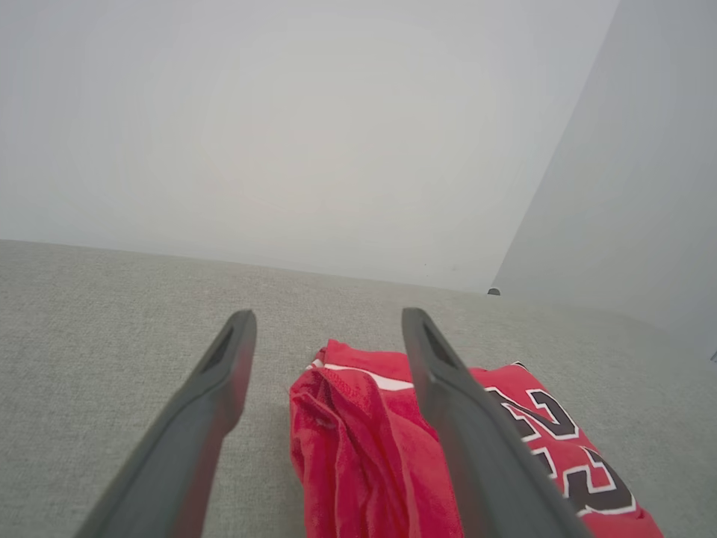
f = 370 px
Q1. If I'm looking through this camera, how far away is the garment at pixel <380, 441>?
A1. Approximately 163 mm.

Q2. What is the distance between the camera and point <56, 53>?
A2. Approximately 414 mm.

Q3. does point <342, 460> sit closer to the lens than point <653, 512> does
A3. Yes.

